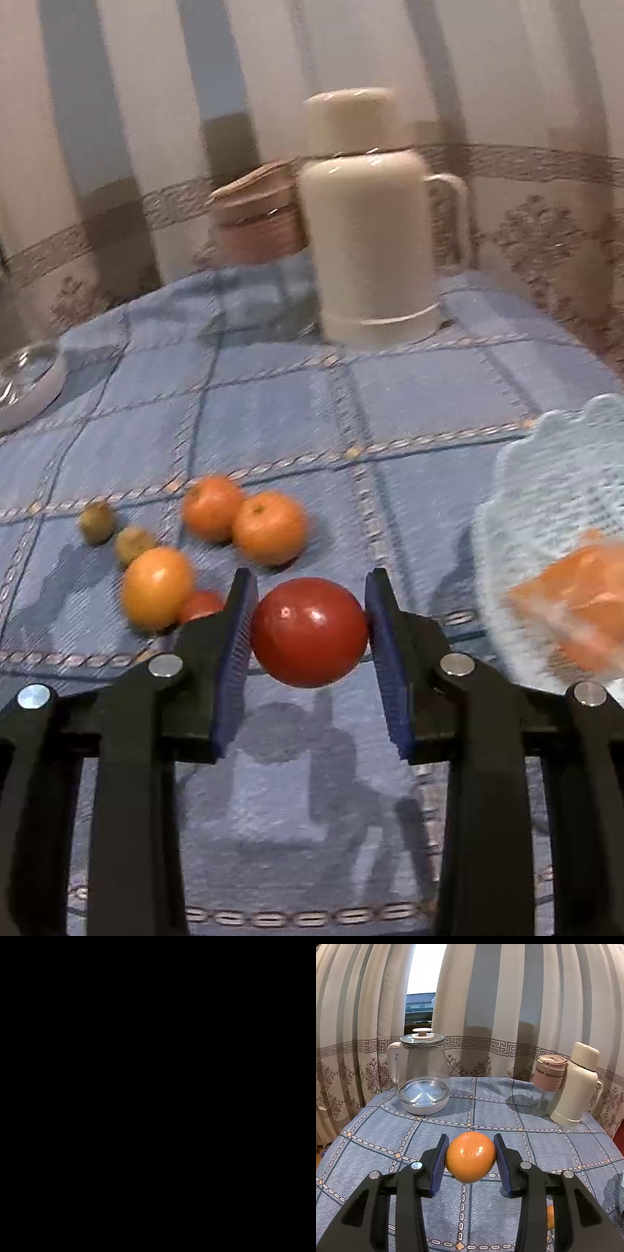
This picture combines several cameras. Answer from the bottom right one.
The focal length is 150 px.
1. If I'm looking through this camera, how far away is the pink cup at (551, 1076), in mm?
Its depth is about 336 millimeters.
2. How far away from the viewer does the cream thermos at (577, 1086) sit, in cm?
31.6 centimeters.
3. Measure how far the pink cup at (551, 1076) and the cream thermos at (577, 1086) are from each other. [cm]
~8.4 centimeters
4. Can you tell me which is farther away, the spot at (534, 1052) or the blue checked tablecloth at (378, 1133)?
The spot at (534, 1052) lies farther out.
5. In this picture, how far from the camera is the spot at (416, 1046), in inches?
I'd say 11.3 inches.
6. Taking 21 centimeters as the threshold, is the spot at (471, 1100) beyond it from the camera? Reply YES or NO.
YES
